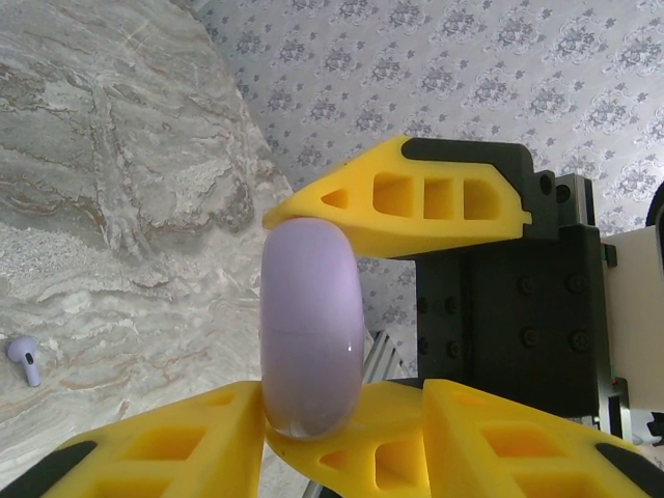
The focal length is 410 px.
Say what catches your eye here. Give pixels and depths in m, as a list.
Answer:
- round lilac charging case (312, 312): 0.077 m

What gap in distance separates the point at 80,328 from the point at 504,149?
0.323 m

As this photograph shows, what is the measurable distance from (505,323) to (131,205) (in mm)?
375

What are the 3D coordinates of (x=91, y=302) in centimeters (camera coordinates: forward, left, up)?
(32.3, 19.6, -4.2)

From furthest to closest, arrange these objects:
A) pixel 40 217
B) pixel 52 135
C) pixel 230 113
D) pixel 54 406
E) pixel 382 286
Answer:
1. pixel 382 286
2. pixel 230 113
3. pixel 52 135
4. pixel 40 217
5. pixel 54 406

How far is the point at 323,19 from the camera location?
2.264 ft

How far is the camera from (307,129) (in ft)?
2.464

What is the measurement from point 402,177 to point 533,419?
0.197ft

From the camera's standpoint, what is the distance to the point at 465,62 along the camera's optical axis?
646 millimetres

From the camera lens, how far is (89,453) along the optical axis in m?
0.059

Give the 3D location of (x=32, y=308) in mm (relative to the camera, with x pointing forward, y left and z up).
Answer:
(284, 215, -42)

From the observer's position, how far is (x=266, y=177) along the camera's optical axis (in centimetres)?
65.2

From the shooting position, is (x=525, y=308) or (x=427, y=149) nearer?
(x=427, y=149)

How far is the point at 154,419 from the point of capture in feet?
0.227

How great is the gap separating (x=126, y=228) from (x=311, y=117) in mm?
451

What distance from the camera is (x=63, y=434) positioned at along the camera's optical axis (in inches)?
10.59

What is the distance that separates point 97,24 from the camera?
18.13 inches

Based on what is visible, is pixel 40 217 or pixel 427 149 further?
pixel 40 217
